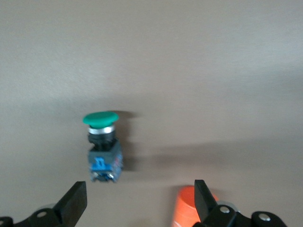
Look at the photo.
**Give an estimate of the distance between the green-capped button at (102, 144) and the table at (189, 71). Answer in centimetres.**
Roughly 13 cm.

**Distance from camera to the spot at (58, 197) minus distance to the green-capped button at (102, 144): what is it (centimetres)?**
The spot at (58, 197) is 6 cm farther back.

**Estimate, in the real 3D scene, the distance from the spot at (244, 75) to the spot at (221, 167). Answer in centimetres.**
Looks like 11 cm.

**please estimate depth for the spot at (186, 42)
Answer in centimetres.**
The depth is 20 cm.

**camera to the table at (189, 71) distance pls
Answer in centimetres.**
Roughly 21 cm from the viewpoint.

